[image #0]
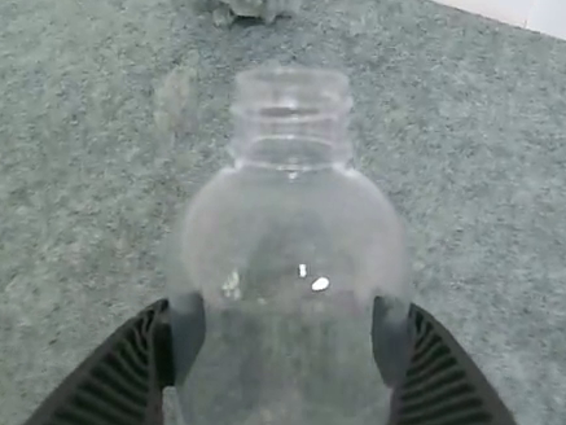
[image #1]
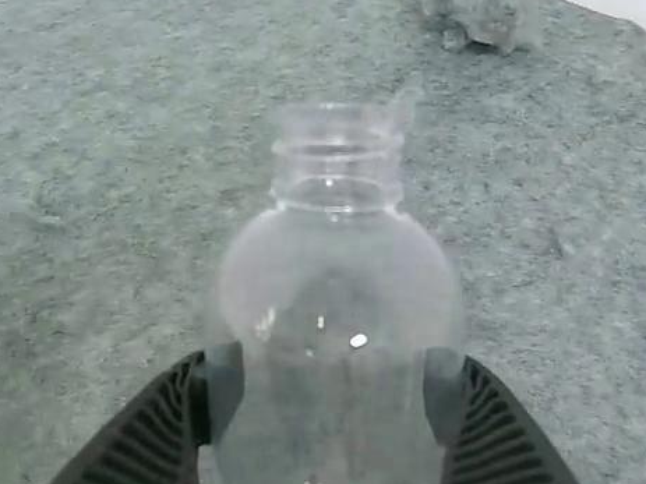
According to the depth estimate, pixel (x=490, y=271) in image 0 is 21.6 cm from the camera.
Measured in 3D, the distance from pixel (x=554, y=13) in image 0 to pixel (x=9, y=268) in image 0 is 27.7 cm.
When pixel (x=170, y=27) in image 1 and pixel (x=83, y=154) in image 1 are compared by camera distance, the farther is pixel (x=170, y=27) in image 1.
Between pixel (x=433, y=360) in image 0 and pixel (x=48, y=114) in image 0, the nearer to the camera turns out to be pixel (x=433, y=360) in image 0.
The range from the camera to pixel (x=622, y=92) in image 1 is 27.7 cm.
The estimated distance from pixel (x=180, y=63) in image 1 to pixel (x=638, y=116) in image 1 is 20.4 cm.
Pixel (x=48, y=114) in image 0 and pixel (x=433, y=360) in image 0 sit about 22.4 cm from each other.
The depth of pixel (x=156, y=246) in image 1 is 23.2 cm.
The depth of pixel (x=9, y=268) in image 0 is 22.2 cm.
